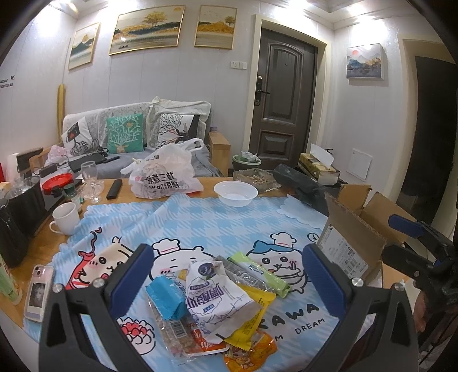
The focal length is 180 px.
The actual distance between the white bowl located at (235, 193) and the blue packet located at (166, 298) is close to 17.5 inches.
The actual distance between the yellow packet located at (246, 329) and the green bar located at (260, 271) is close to 5.4 inches.
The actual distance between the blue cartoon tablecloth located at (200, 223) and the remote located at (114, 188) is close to 14.9 inches.
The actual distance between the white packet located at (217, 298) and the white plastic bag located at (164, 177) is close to 15.2 inches.
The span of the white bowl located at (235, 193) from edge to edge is 5.4 inches.
